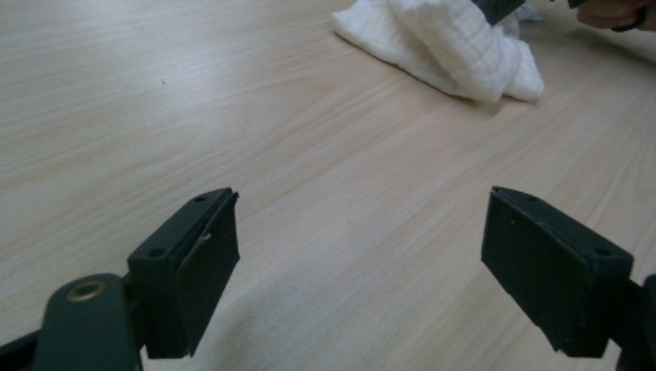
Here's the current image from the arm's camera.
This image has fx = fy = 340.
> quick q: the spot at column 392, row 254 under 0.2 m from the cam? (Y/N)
Y
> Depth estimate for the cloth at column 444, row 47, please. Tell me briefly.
Roughly 0.213 m from the viewpoint.
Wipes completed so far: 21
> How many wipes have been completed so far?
21 wipes
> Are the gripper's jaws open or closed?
The jaws are open.
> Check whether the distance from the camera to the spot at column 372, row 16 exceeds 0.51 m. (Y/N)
N
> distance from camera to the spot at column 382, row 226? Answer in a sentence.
The depth is 0.158 m.
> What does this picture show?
A robot gripper's two dark jaws are held over a light wood-grain surface, with a white cloth and part of a hand near the top edge.
